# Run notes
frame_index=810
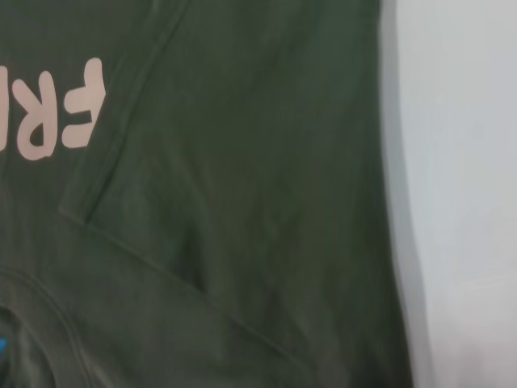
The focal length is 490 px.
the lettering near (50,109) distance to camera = 291 mm
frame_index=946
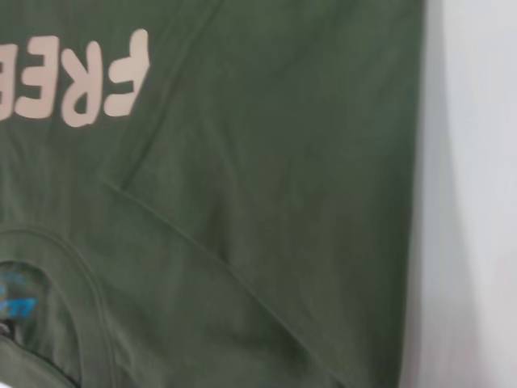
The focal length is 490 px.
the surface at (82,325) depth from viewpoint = 279 mm
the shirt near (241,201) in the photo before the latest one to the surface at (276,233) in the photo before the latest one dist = 23 mm
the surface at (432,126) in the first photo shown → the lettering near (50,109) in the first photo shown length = 214 mm
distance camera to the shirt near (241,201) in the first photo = 237 mm
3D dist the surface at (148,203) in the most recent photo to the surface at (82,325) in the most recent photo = 80 mm
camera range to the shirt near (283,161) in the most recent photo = 235 mm
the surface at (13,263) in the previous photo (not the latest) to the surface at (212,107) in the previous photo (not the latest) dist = 156 mm
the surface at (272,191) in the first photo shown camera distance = 231 mm
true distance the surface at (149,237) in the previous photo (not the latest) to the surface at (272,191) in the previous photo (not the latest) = 73 mm
